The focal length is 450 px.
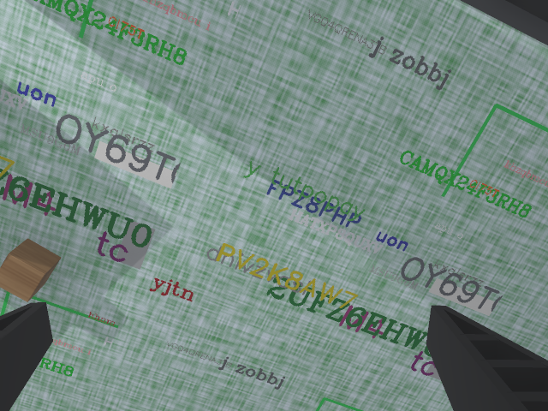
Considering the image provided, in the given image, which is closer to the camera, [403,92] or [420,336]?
[403,92]

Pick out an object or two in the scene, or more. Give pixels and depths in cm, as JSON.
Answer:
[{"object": "cube", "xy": [26, 269], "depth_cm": 36.1}]

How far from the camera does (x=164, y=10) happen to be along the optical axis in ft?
1.083

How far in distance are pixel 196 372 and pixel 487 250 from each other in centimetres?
29.3

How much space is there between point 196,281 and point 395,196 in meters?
0.189

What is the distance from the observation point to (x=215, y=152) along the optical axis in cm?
36.6

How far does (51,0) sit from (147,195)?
0.159m

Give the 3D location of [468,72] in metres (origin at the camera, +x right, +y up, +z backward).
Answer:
(0.151, 0.103, -0.349)

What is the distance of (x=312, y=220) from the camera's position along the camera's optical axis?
38.6 cm

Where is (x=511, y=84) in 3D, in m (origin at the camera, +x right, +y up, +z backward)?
(0.186, 0.095, -0.352)

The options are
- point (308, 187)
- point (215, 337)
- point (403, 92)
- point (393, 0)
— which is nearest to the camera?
point (393, 0)

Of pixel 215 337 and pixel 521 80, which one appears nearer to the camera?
pixel 521 80

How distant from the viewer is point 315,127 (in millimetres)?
360

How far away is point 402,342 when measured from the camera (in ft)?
1.407

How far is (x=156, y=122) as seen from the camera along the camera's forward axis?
35.7 centimetres

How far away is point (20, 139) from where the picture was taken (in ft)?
1.178

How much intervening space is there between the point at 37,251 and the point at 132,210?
0.286 feet

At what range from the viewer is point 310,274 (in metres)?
0.403
